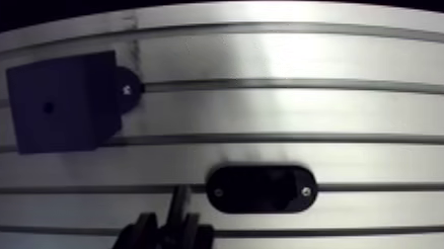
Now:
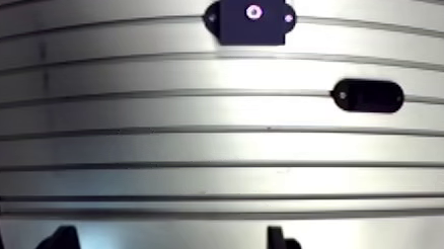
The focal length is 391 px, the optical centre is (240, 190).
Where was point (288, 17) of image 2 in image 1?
[127, 88]
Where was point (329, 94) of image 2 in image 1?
[206, 188]
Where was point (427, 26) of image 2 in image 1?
[362, 74]
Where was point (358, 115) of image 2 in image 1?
[250, 215]
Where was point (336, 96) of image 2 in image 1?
[210, 193]
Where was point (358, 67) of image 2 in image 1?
[245, 148]
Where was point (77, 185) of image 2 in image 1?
out of view
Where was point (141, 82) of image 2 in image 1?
out of view
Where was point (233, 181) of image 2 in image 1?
out of view
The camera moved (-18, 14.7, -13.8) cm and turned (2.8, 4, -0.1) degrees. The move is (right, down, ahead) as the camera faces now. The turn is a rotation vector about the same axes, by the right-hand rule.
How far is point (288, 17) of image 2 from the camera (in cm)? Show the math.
In image 1: (127, 88)
Lens distortion: too large to triangulate
Depth by eye ≈ 46.0 cm
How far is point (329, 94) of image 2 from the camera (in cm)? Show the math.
In image 1: (206, 188)
Lens distortion: too large to triangulate
Depth by eye ≈ 51.1 cm
